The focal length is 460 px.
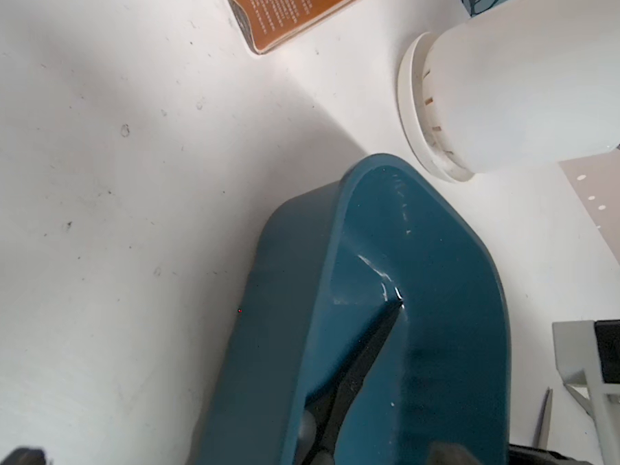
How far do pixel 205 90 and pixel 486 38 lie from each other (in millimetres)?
210

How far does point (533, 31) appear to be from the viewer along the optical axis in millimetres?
311

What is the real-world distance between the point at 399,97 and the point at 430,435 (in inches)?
8.89

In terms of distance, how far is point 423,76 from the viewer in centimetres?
36.3

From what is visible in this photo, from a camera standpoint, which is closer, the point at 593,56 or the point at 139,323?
the point at 139,323

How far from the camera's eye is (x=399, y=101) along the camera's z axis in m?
0.38

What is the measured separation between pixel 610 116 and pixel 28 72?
0.31 metres

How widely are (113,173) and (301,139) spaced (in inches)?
4.97

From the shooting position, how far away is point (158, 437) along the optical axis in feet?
0.63

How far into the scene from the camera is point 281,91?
27.5 cm

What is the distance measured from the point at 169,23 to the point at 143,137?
0.06 metres

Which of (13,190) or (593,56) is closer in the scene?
(13,190)

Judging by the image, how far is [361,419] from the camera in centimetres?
28.4

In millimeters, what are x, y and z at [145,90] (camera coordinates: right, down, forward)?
(-78, -62, 203)

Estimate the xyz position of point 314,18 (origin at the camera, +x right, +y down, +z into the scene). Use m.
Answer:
(0.001, -0.102, 0.230)

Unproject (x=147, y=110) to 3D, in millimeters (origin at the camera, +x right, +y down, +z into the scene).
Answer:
(-76, -53, 203)

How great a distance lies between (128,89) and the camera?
196 millimetres

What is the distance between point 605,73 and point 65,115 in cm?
28.9

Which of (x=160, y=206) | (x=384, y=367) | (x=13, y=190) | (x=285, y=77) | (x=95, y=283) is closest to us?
(x=13, y=190)

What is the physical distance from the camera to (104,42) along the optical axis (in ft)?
0.62

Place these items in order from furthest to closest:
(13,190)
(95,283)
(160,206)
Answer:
(160,206) → (95,283) → (13,190)

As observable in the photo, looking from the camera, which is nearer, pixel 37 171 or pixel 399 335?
pixel 37 171

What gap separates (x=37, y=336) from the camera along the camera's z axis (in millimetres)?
158
